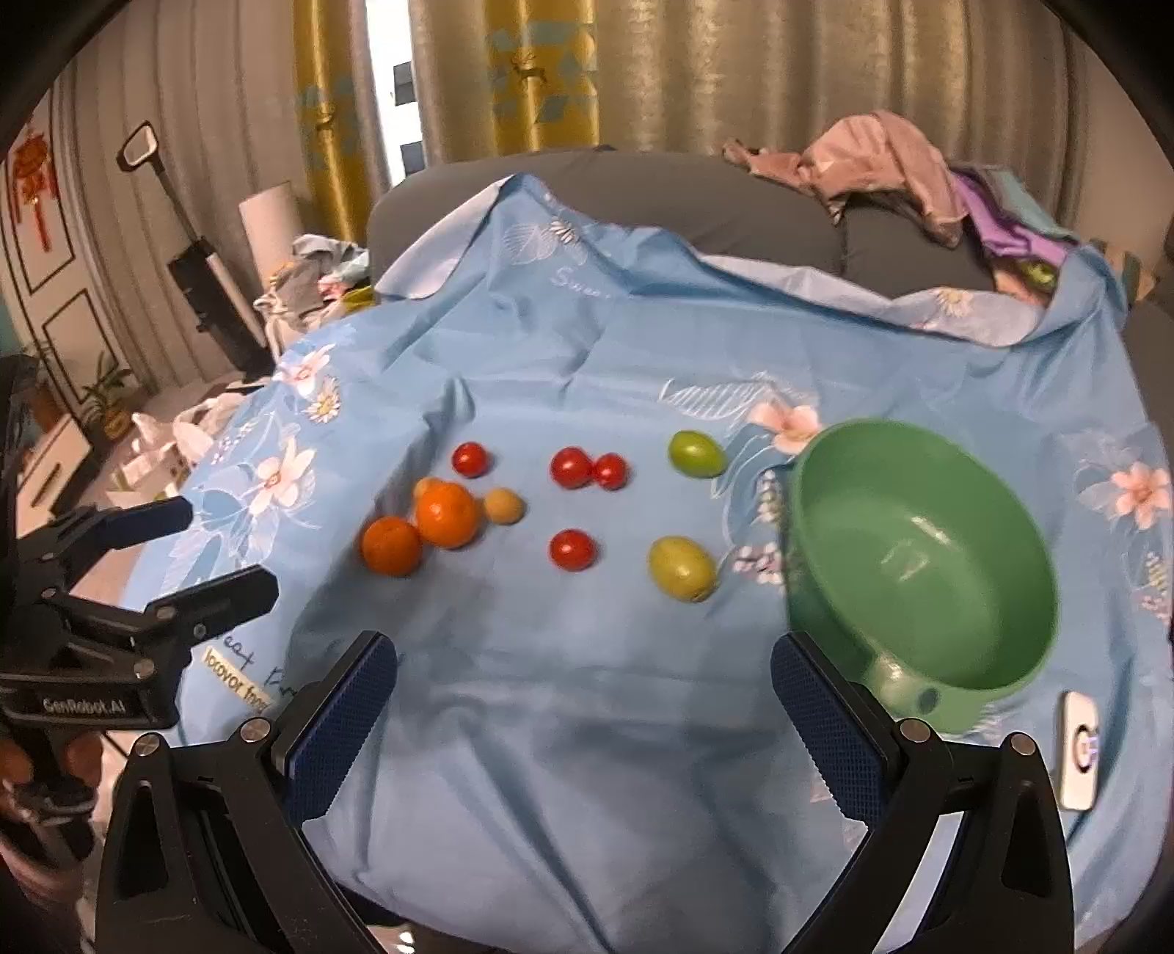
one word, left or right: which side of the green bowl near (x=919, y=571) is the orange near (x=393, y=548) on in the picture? left
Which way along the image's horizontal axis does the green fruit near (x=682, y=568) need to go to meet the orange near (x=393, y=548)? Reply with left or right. left
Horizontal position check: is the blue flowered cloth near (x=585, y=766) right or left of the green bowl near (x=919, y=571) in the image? left
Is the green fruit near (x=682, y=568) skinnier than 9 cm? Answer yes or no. yes
